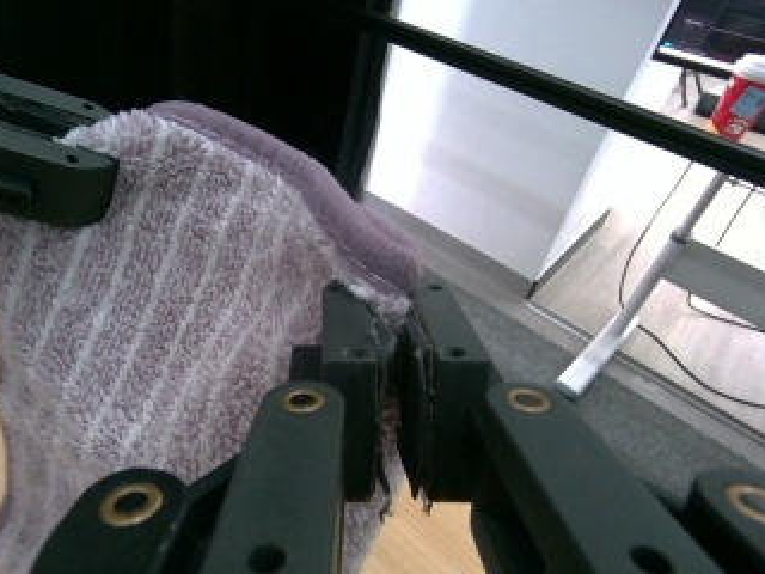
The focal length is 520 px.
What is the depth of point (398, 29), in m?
1.090
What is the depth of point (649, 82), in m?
1.288
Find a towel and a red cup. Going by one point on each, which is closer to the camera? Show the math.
Towel: at (156, 304), depth ≈ 14.5 cm
Red cup: at (761, 72), depth ≈ 88.5 cm
Comparison: 14.5 < 88.5
Answer: towel
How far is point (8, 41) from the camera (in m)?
0.845
